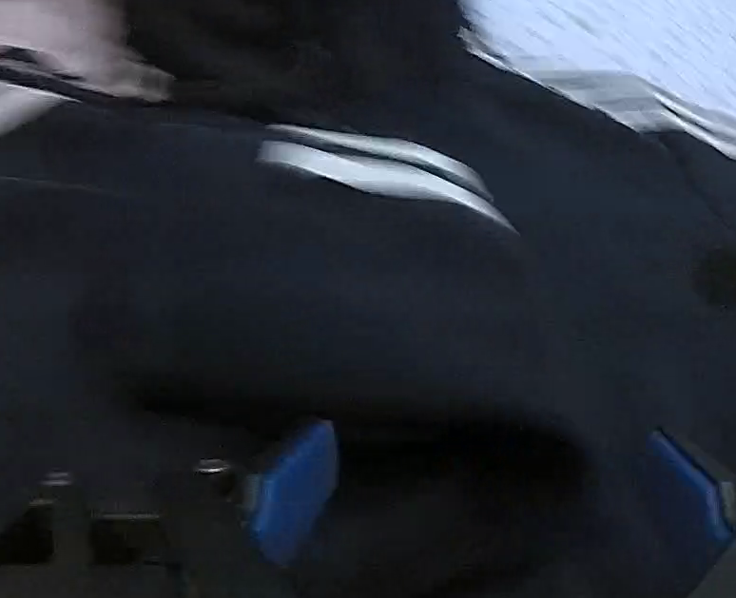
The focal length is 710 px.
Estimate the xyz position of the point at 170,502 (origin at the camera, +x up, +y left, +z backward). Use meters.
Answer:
(-0.028, 0.028, -0.093)

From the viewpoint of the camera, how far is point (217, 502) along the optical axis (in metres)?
0.093

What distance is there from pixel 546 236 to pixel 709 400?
10.8 cm

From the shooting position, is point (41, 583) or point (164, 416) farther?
point (164, 416)

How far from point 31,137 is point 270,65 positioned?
13.0 cm

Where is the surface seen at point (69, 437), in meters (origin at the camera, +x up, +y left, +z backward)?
(-0.039, 0.084, -0.181)

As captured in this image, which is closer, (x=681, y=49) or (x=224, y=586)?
(x=224, y=586)

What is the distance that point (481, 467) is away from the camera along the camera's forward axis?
0.195 m

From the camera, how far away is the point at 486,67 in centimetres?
39.3

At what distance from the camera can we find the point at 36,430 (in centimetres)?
18.0

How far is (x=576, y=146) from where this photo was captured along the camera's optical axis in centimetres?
37.5

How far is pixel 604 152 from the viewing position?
38.1cm

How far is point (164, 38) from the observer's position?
32.1 centimetres

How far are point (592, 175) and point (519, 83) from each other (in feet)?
0.252

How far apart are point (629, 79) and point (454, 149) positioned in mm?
215

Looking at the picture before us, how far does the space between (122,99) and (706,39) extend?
0.545 meters

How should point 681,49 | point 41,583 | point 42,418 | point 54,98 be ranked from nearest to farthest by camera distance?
point 41,583 < point 42,418 < point 54,98 < point 681,49

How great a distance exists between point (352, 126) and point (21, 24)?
21.9 cm

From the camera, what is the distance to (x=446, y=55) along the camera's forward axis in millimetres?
362

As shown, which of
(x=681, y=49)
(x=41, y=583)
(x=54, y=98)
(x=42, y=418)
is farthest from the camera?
(x=681, y=49)

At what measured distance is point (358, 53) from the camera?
352mm

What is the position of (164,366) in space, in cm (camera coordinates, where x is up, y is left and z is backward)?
(-1.8, 5.5, -18.2)
